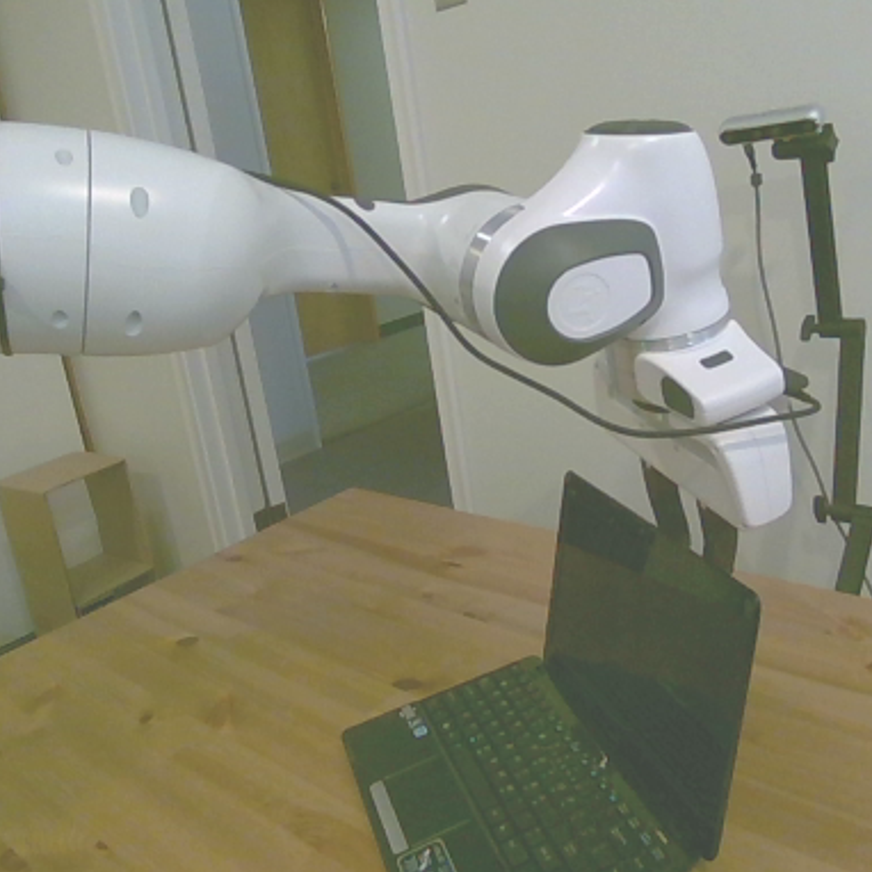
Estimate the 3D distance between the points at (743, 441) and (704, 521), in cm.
10.9
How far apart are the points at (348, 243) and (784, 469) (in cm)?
30.8
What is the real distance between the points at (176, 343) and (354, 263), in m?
0.164
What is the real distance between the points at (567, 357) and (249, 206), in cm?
19.9
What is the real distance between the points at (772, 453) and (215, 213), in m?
0.355
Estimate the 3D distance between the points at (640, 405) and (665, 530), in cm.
13.7
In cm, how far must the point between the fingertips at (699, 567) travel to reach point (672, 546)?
2.8
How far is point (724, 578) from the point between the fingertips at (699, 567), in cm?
3.8
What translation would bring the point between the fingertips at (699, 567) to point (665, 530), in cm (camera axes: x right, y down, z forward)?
-2.5, -2.7, 1.0
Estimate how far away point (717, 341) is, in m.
0.583
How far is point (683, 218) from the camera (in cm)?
54.3
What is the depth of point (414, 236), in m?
0.596
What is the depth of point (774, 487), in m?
0.566
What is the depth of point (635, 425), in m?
0.677
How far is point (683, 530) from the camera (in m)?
0.720
